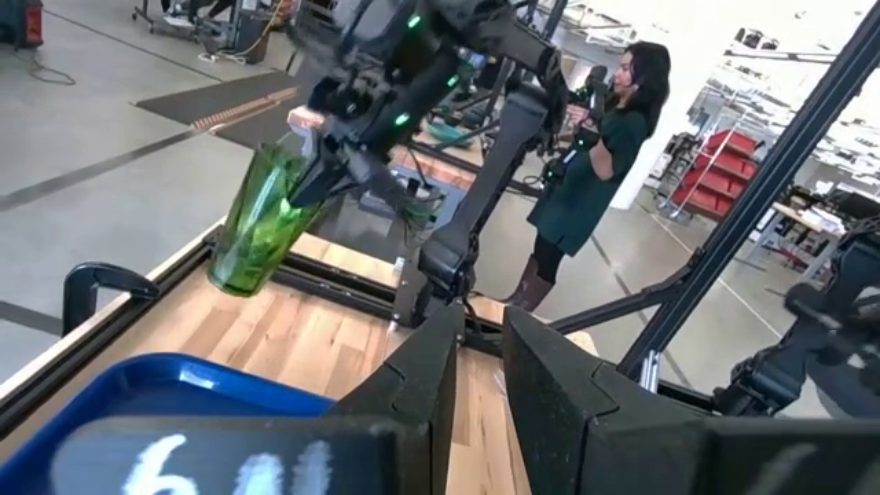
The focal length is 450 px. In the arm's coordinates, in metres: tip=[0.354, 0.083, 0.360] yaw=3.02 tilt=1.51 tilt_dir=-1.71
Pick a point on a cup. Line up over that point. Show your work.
Cup: at (261, 220)
Where the gripper would land: below the picture
Offset right in the picture ≈ -0.155 m
Offset up in the picture ≈ 0.331 m
Picture right, in the arm's axes = (cos(yaw), sin(yaw)) = (cos(3.02), sin(3.02)) = (-0.993, 0.121)
Picture up, in the arm's axes = (-sin(yaw), cos(yaw)) = (-0.121, -0.993)
Move = offset right · picture right + offset up · picture up = -0.155 · (-0.993, 0.121) + 0.331 · (-0.121, -0.993) = (0.114, -0.347) m
Goal = tip + move = (0.354, 0.083) + (0.114, -0.347) = (0.468, -0.264) m
Length of the move = √(0.114² + (-0.347)²) = 0.365 m
Lined up to begin with (within 0.02 m)? 0.365 ≥ 0.02, so no
